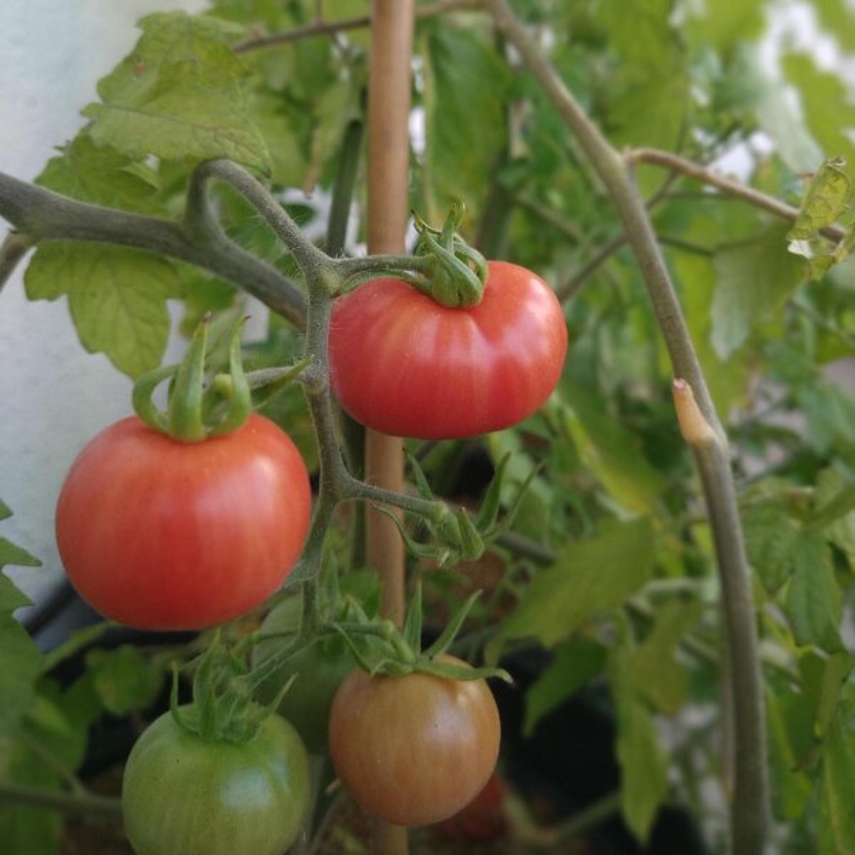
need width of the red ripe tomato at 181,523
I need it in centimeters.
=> 5.8 cm.
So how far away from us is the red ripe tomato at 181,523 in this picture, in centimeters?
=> 30.9 cm.
